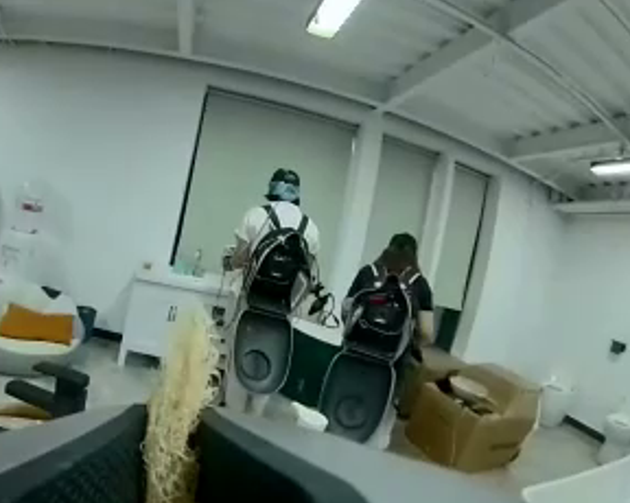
In this image, the depth of pixel (42, 117) is roughly 213 cm.
Measured point to point, pixel (145, 206) and pixel (296, 158) are 155 cm apart.
Pixel (206, 57) and pixel (71, 162) are 156 cm apart.
A straight line from pixel (99, 364) to pixel (29, 42) would be 313 cm long.
Measured from the camera, pixel (145, 206) is 260 cm away.
Pixel (206, 57) lies at roughly 257 cm from the camera.
From where the picture was taken, pixel (296, 158) is about 327 cm away.
